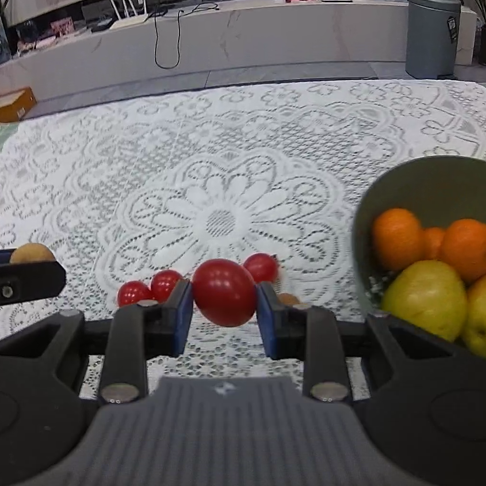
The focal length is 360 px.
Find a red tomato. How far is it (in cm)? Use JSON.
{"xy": [221, 285], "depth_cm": 14.2}
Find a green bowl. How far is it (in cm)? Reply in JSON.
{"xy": [444, 190], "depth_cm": 25.8}
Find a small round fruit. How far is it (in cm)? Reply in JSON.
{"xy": [396, 229], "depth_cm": 23.1}
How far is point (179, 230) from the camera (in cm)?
35.6
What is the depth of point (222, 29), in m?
1.56
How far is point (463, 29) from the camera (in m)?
1.35
